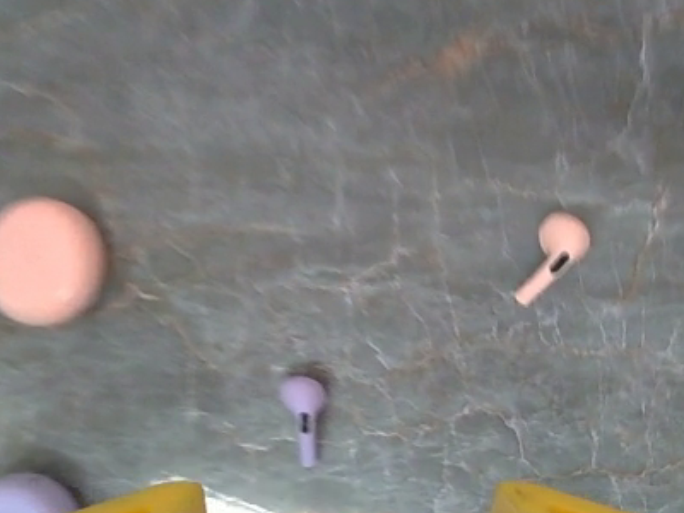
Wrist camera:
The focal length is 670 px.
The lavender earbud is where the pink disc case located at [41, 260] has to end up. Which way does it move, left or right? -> right
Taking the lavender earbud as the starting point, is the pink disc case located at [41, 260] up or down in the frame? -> up
